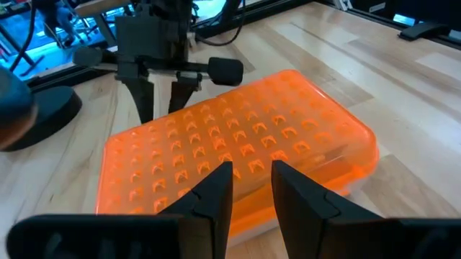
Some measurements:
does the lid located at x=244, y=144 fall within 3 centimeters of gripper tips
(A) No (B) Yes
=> A
